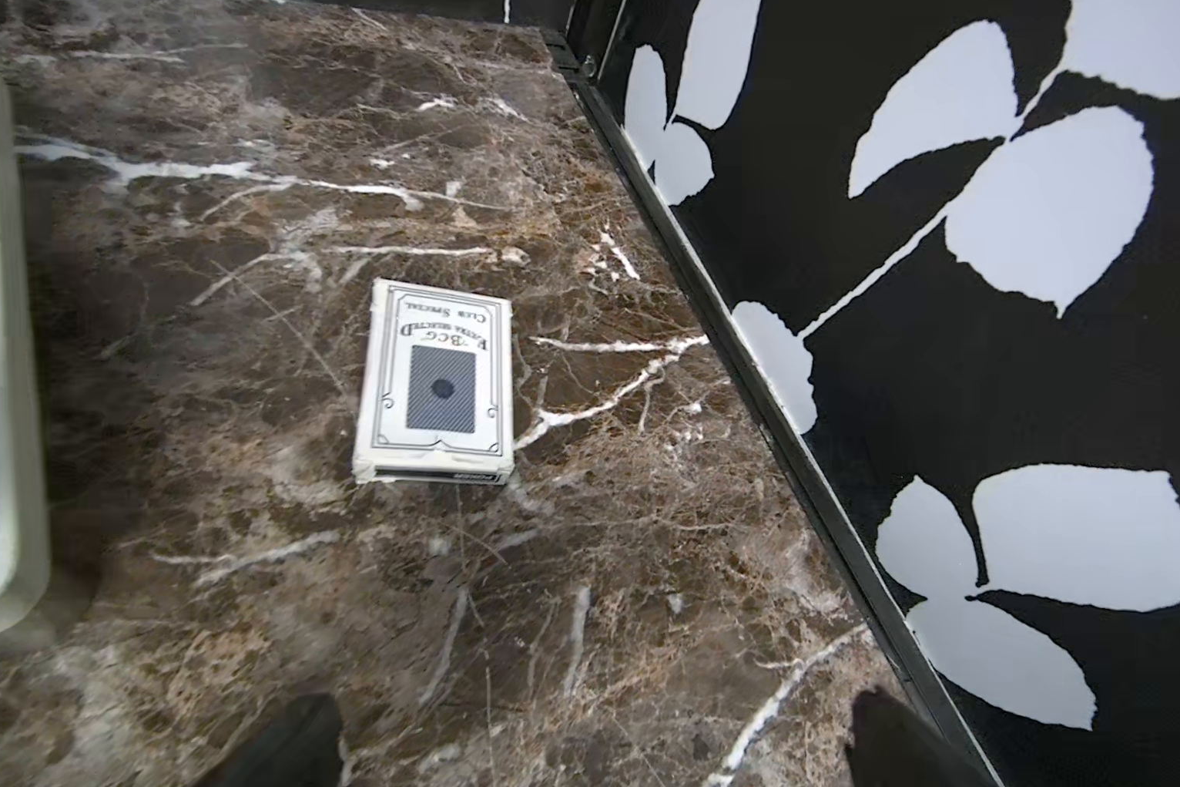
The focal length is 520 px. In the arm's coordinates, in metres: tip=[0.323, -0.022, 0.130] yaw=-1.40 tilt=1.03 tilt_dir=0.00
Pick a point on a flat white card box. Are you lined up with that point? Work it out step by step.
Flat white card box: at (436, 390)
Where the gripper would land, going straight down: (496, 731)
Error right in the picture ≈ -0.042 m
Error up in the picture ≈ 0.121 m
Picture right, in the arm's axes = (cos(yaw), sin(yaw)) = (cos(-1.40), sin(-1.40)) = (0.170, -0.985)
Picture up, in the arm's axes = (-sin(yaw), cos(yaw)) = (0.985, 0.170)
Move = error right × picture right + error up × picture up = -0.042 × (0.170, -0.985) + 0.121 × (0.985, 0.170) = (0.112, 0.062) m
New position = tip + move = (0.323, -0.022) + (0.112, 0.062) = (0.435, 0.040) m
Distance to move = √(0.112² + 0.062²) = 0.128 m
Lined up (within 0.02 m)? 0.128 ≥ 0.02, so no
